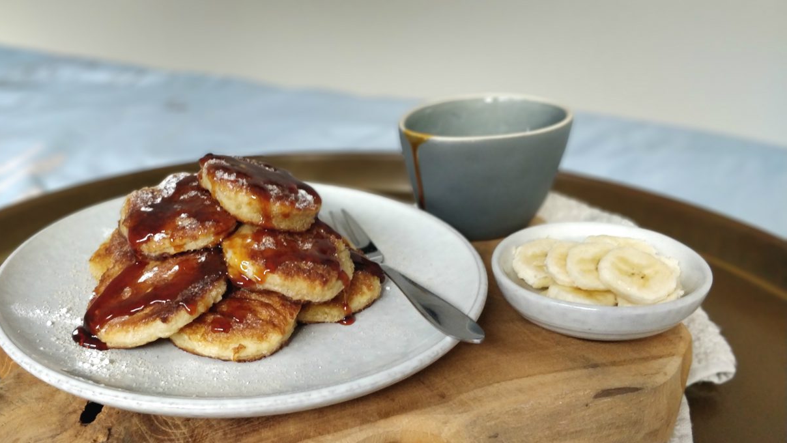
How far from the small white bowl @ column 593, row 314 is the silver fork @ column 411, row 288? Use a full sentence. The direct distance between the silver fork @ column 411, row 288 and the small white bowl @ column 593, row 314 works out to 9 cm.
Find which of the white ceramic plate @ column 215, row 384 and the blue-gray ceramic cup @ column 485, row 159 lies farther from the camera. Use a full sentence. Between the white ceramic plate @ column 215, row 384 and the blue-gray ceramic cup @ column 485, row 159, the one lying at greater depth is the blue-gray ceramic cup.
Guess how far the silver fork @ column 411, row 288 is from the lens. Use a full sentence. The silver fork @ column 411, row 288 lies at roughly 48 cm from the camera.
distance camera the surface at column 627, row 298
Use a full sentence. The surface at column 627, row 298 sits 46 cm from the camera.
Checking: how far is the syrup-topped pancake @ column 154, row 298 from my camera right now? Use a full sentence. In this image, the depth of the syrup-topped pancake @ column 154, row 298 is roughly 44 cm.
What's the range from the camera to the small white bowl @ column 593, row 314? Use a full sentence. The small white bowl @ column 593, row 314 lies at roughly 44 cm from the camera.
How far does the surface at column 223, row 221 lie from the point of view of this shot? Use a full sentence. The z-distance from the camera to the surface at column 223, row 221 is 47 cm.
What's the depth of the surface at column 157, row 346 in this frame? Use a full sentence. From the viewpoint of this photo, the surface at column 157, row 346 is 45 cm away.
